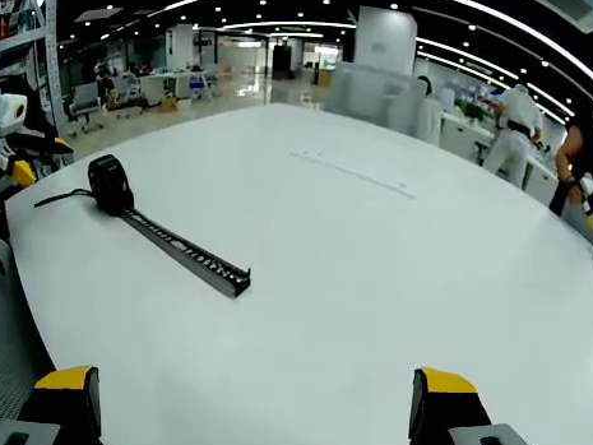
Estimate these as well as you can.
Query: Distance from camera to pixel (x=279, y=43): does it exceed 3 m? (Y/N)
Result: Y
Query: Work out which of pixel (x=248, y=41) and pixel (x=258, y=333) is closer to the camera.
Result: That would be pixel (x=258, y=333).
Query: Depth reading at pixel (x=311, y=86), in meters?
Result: 5.36 m or so.
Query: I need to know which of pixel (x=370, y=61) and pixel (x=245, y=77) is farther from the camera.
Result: Pixel (x=245, y=77) is farther.
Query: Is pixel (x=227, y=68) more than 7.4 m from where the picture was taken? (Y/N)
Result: N
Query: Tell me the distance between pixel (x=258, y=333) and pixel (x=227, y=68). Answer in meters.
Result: roughly 6.11 m
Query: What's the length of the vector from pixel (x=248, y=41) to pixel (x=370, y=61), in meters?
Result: I'd say 2.81 m.
